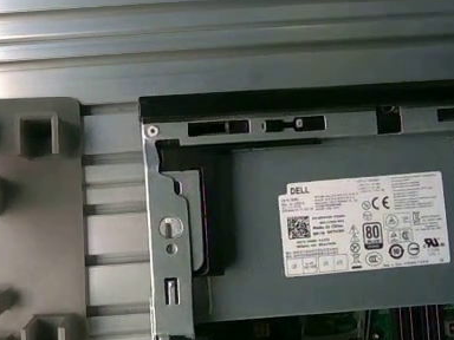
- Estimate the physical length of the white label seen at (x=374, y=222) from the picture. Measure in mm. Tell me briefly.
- The longest measurement of the white label seen at (x=374, y=222) is around 76 mm.
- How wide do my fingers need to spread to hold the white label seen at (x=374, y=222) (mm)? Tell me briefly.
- Side to side, the width of the white label seen at (x=374, y=222) is about 42 mm.
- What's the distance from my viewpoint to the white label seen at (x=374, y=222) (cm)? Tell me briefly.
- The white label seen at (x=374, y=222) is at a depth of 21.4 cm.
